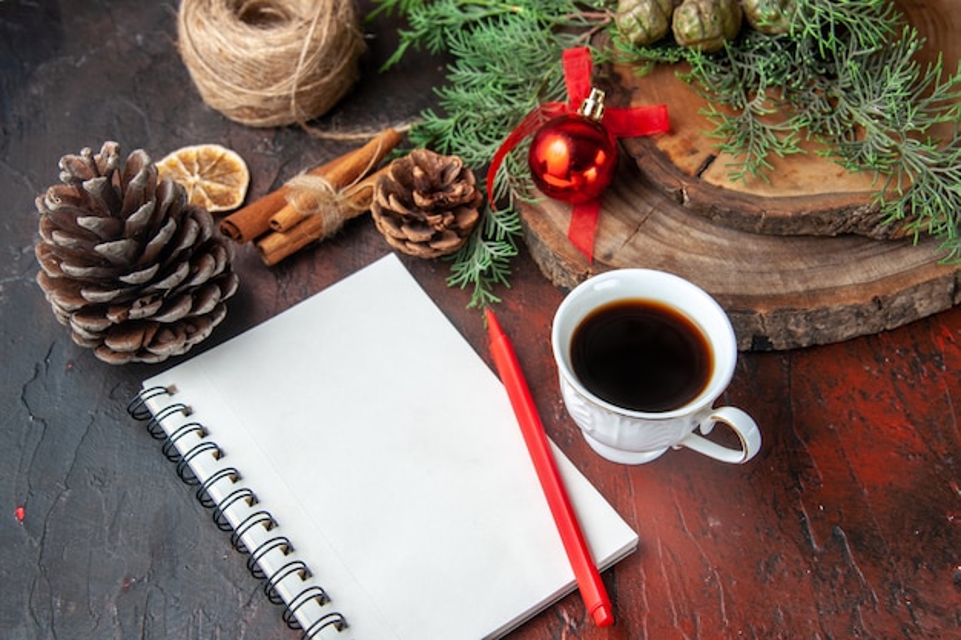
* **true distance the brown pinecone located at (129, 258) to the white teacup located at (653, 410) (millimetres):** 223
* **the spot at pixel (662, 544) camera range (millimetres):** 573
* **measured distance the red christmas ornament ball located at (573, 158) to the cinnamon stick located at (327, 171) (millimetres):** 126
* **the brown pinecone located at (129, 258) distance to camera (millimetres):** 584
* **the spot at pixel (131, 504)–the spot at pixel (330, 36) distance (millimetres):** 238
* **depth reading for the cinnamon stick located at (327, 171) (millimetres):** 661
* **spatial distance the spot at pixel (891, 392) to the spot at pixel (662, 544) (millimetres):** 122
